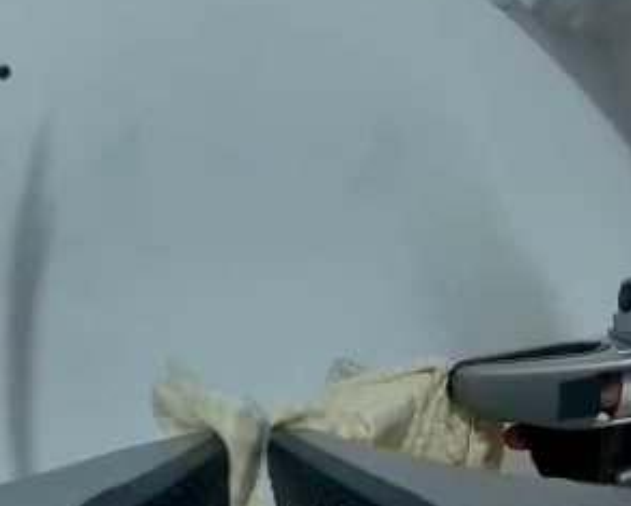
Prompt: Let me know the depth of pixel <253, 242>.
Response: Somewhere near 493 mm.

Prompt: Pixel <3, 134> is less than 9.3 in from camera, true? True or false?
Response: False

